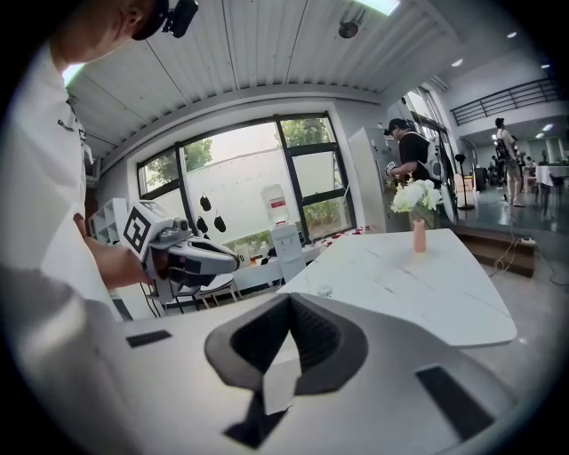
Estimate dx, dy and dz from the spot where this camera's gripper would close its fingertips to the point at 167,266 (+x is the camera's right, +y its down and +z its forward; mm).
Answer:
(-172, 6, 45)

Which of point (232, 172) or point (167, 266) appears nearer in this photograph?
point (167, 266)

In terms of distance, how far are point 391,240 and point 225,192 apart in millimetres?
2132

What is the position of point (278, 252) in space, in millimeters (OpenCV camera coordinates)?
(-129, 314, 1541)

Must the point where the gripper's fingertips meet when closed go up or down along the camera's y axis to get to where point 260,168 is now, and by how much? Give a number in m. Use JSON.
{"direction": "up", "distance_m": 0.967}

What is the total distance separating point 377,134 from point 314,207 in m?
1.47

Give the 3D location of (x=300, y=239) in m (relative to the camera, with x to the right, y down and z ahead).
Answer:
(0.180, 0.217, 2.131)

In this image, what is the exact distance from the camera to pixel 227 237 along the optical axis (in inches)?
79.35

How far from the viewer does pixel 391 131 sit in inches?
43.34

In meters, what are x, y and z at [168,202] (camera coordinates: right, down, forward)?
(-1.995, -0.393, 1.739)

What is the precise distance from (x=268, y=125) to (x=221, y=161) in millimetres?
982

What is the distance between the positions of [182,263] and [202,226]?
213.0 centimetres

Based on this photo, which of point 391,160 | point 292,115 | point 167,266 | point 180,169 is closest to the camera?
point 167,266

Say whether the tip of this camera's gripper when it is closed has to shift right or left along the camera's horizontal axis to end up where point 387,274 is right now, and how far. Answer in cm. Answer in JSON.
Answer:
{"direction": "right", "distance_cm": 35.4}

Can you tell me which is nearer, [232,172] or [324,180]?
[232,172]

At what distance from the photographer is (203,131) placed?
166.1 centimetres

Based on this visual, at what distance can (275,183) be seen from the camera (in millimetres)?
2052

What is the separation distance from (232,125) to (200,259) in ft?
8.20

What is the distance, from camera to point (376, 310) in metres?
0.28

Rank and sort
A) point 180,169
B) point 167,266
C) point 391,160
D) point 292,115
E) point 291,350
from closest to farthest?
point 167,266, point 291,350, point 391,160, point 180,169, point 292,115

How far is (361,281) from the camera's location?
41.5 cm

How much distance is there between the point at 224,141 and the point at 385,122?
3.06 m

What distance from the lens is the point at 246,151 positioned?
192.7 centimetres

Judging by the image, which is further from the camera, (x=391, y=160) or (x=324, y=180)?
(x=324, y=180)

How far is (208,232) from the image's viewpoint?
6.400 ft

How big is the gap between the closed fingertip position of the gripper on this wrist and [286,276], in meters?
1.59

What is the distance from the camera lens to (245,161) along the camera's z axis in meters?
1.94
